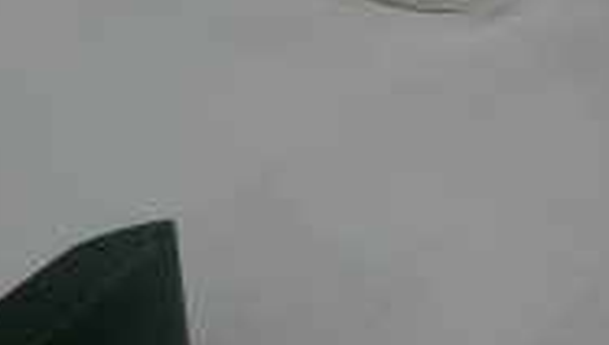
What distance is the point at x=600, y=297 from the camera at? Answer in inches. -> around 8 inches
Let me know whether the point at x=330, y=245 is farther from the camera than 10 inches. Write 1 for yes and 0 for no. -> 0
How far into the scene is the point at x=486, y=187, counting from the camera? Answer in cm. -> around 23 centimeters
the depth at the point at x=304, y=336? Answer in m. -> around 0.19 meters
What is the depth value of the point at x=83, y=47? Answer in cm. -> around 26 centimeters
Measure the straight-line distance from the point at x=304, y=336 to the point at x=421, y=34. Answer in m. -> around 0.15 meters
